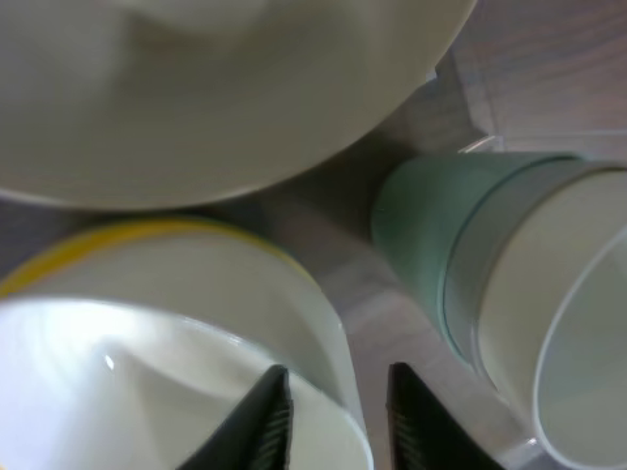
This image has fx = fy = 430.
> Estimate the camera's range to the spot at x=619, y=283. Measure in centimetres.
approx. 13.2 cm
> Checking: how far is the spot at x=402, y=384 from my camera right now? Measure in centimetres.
approx. 8.0 cm
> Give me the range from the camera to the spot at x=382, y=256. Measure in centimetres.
approx. 21.6 cm
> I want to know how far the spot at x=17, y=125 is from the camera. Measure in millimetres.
approx. 119 mm
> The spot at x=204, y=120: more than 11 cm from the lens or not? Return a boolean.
true
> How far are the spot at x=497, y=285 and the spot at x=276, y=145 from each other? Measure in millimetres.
approx. 71 mm
